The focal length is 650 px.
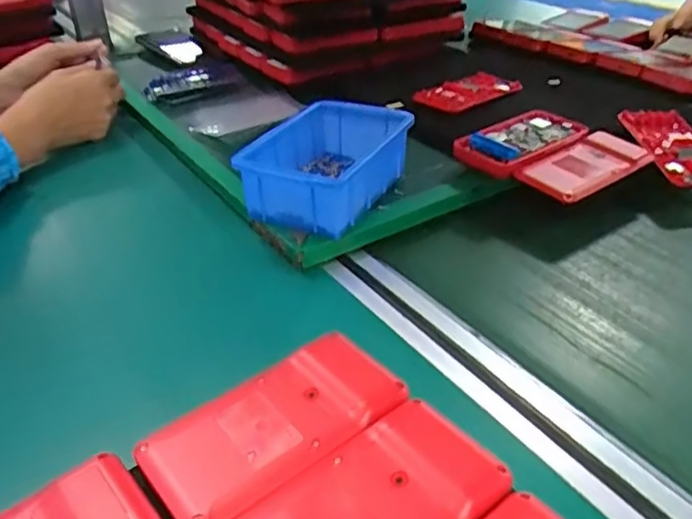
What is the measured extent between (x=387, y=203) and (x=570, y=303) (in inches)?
6.46

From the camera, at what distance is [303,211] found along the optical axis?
487mm

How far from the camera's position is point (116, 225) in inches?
24.60

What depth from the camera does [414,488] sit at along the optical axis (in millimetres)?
266

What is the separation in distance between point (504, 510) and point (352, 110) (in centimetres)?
41.0

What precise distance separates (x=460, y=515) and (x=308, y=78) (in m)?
0.609

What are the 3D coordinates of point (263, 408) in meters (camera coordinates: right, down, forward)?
(-0.039, 0.071, 0.305)

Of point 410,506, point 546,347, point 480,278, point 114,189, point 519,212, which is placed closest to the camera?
point 410,506

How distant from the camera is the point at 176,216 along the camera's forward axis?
644 mm

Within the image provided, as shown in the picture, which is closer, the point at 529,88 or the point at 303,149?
the point at 303,149

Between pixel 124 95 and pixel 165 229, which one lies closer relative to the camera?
pixel 165 229

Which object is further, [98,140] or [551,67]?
[551,67]

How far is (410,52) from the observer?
2.600ft

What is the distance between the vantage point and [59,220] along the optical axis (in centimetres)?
59.6

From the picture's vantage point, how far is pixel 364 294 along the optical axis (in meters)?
0.468

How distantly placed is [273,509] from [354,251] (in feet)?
0.889

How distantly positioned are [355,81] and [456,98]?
5.78 inches

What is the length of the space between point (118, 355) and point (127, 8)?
0.738 m

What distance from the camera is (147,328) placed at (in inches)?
26.33

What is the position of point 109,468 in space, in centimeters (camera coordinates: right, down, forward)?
(-10.2, 9.0, 27.8)

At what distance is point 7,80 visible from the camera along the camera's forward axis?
738mm

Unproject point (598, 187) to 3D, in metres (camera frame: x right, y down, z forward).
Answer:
(0.210, -0.060, 0.540)

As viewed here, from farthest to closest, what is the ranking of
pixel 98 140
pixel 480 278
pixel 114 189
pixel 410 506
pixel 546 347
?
1. pixel 98 140
2. pixel 114 189
3. pixel 480 278
4. pixel 546 347
5. pixel 410 506
